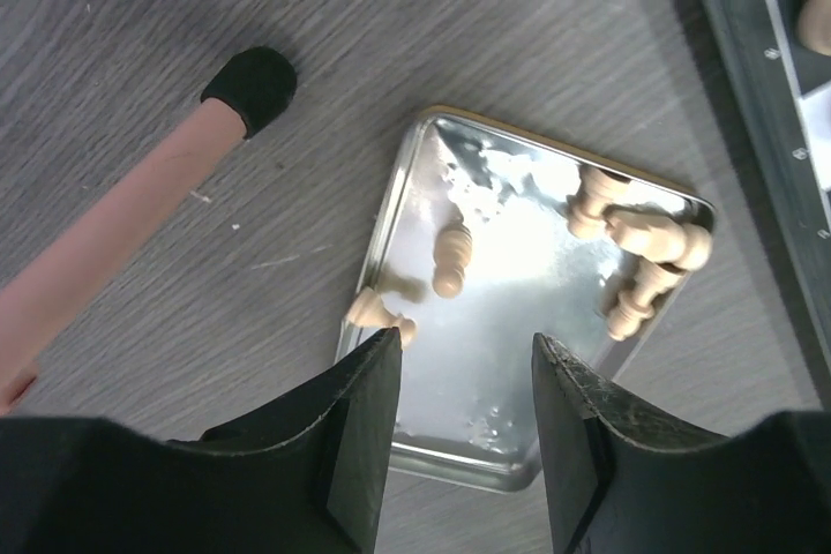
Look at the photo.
I need the toppled pawn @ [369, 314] lined up with the gripper without moving the gripper. Should I move it left or right, as it appears in the image?
Answer:
right
For the shiny tray @ [485, 173] to reach the toppled pawn, which vertical direction in the image does it need to move?
Answer:
down
Would the fingertips end up beyond the toppled pawn if the gripper moved forward exactly 74 millimetres?
Answer:
Yes.
